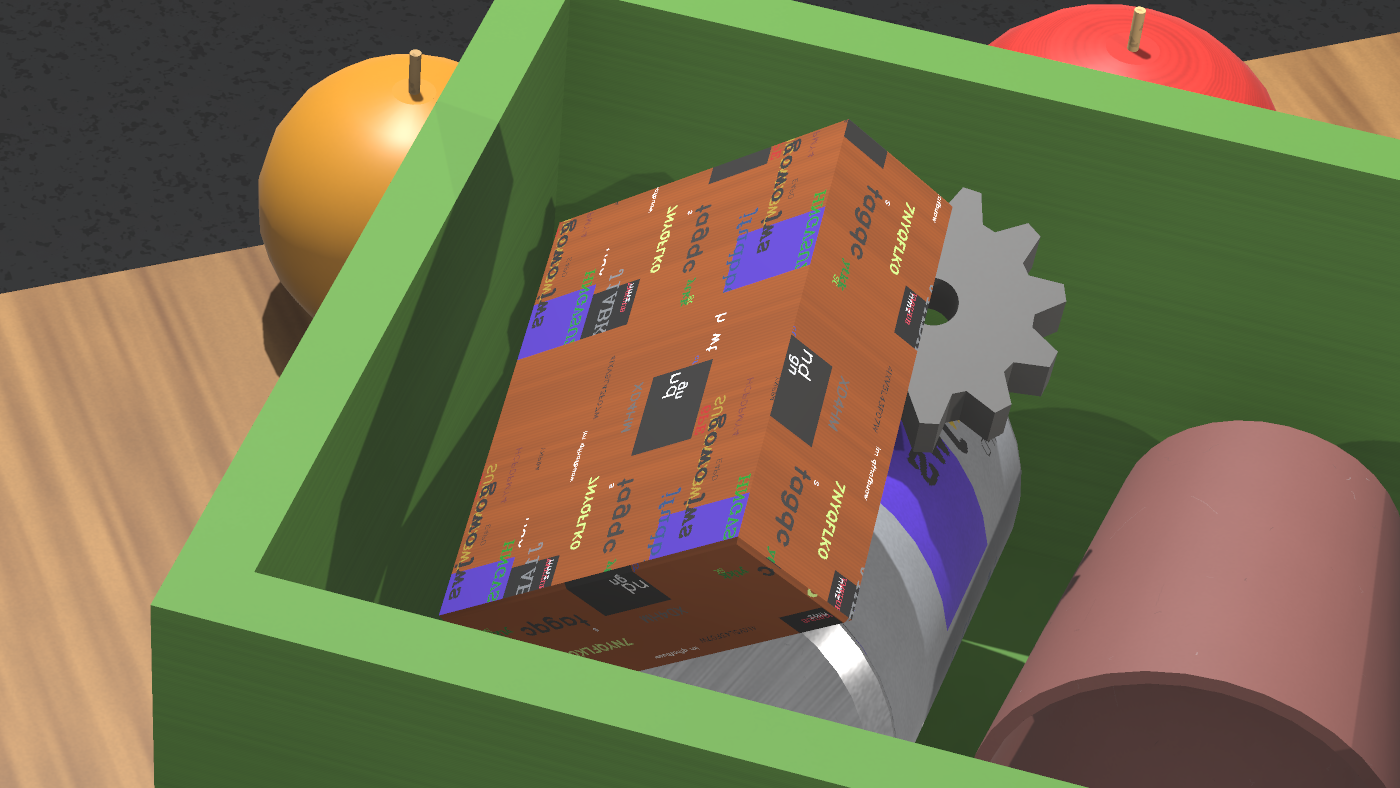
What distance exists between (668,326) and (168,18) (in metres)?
1.77

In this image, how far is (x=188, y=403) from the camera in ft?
2.69

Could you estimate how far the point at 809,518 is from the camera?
1.992ft

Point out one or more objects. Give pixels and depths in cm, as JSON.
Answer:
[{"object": "box", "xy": [706, 409], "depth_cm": 61.9}]

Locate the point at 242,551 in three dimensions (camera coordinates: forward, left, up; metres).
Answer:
(0.616, 0.075, -0.026)

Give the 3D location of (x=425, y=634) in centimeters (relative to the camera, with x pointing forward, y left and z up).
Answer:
(60.5, 4.4, -3.8)

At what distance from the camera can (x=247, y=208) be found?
2234 mm

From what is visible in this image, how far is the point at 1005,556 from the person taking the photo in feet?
2.63

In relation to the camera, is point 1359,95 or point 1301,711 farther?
point 1359,95

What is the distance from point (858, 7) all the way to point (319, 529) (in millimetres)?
1817

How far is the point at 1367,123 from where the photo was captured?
932 millimetres

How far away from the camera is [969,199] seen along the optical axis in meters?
0.71

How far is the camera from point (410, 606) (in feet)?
2.41

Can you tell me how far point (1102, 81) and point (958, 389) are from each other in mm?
76

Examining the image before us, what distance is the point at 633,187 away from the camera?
2.522 ft

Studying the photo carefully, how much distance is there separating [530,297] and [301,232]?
0.06 meters

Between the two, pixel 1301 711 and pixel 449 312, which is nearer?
pixel 1301 711

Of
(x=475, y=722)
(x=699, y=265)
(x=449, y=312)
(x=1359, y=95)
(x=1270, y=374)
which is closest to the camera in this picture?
(x=475, y=722)
